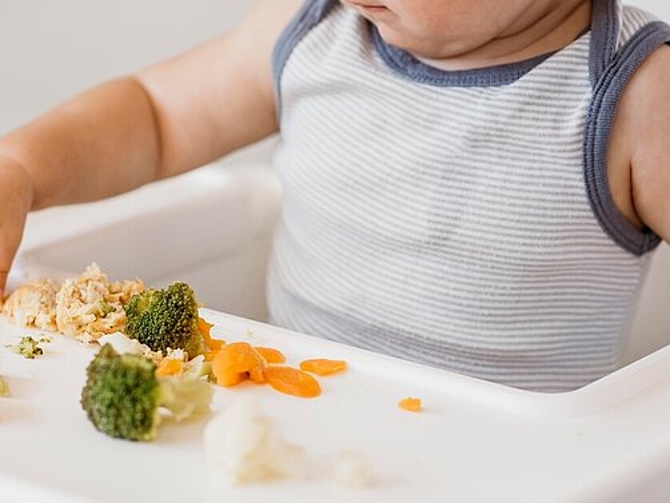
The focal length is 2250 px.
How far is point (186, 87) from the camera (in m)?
1.490
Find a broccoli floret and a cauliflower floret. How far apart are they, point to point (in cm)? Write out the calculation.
Broccoli floret: at (139, 395), depth ≈ 103.9 cm
Cauliflower floret: at (250, 447), depth ≈ 100.3 cm
Offset in the image plane ≈ 5.6 cm
Depth offset = 103.9 − 100.3 = 3.6 cm
Straight-line distance = √(offset in the image plane² + depth offset²) = √(5.6² + 3.6²) = 6.7 cm
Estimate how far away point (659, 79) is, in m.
1.306
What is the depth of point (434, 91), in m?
1.381
